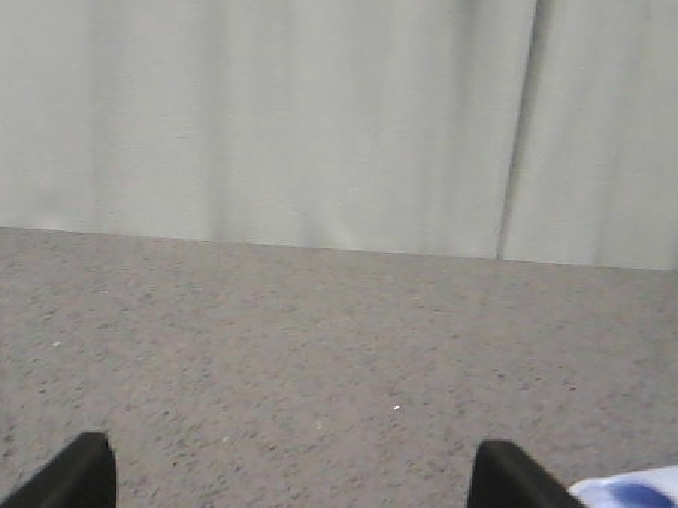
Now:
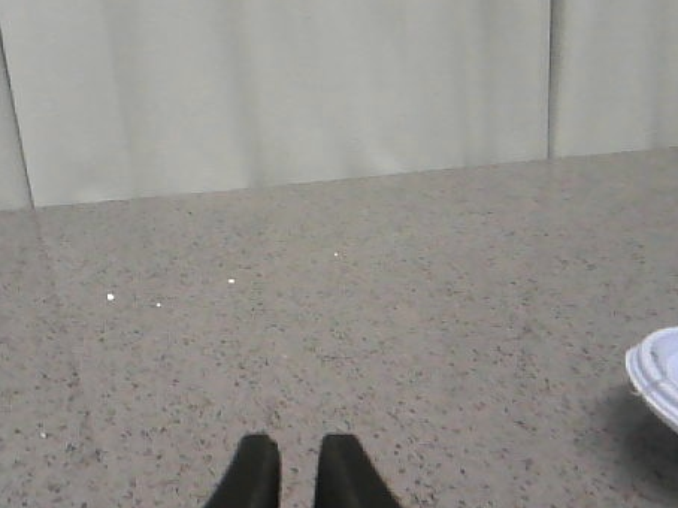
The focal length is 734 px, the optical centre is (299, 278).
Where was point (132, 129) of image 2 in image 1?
[102, 166]
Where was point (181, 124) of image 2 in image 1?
[152, 169]
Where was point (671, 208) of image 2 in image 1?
[603, 334]
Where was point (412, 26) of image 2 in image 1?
[391, 116]
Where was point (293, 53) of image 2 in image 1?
[273, 120]
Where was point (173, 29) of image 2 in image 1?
[161, 78]
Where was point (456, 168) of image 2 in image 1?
[410, 253]
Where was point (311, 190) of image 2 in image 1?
[270, 254]
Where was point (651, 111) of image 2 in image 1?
[597, 231]
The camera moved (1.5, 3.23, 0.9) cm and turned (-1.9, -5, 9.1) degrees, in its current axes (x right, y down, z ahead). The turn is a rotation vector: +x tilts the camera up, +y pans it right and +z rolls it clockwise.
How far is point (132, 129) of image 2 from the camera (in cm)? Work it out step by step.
In image 1: (102, 166)
Lens distortion: small
With the camera's turn undone = (102, 166) rotated by (1.9, 5, -9.1) degrees = (151, 171)
Shift in y = 171 - 129 = 42 px
Pixels from centre = 171 - 278 = -107 px
Depth = (focal length · move down - pixels from centre · move ahead) / shift = (734 · 3.23 - (-107) · 0.9) / 42 = (2370.82 - (-96.3)) / 42 = 2467.12 / 42 = 58.7 cm
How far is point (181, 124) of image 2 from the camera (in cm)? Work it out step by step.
In image 1: (152, 169)
Lens distortion: small
With the camera's turn undone = (152, 169) rotated by (1.9, 5, -9.1) degrees = (200, 165)
Shift in y = 165 - 124 = 41 px
Pixels from centre = 165 - 278 = -113 px
Depth = (focal length · move down - pixels from centre · move ahead) / shift = (734 · 3.23 - (-113) · 0.9) / 41 = (2370.82 - (-101.7)) / 41 = 2472.52 / 41 = 60.3 cm
